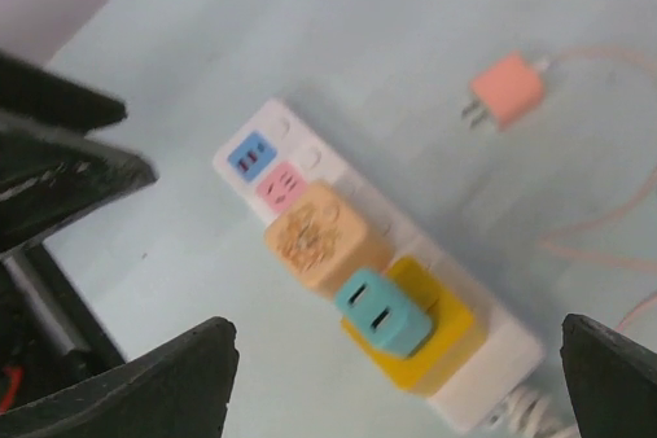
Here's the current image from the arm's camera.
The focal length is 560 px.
(1) In a depth map where nearer surfaces are rendered brighter, which of the blue USB block at (389, 319) or the white power strip would appear darker?
Solution: the white power strip
(2) If the arm drove the camera straight at either of the blue USB block at (389, 319) or the white power strip at the same speed, which would leave more time to stop before impact?
Solution: the white power strip
(3) If someone said the camera shows the white power strip on the gripper's left, would you disagree or agree?
Solution: agree
(4) If the image were displayed upside down on a monitor, which of the blue USB block at (389, 319) or the plug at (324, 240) would a viewer see further up the screen?
Solution: the blue USB block
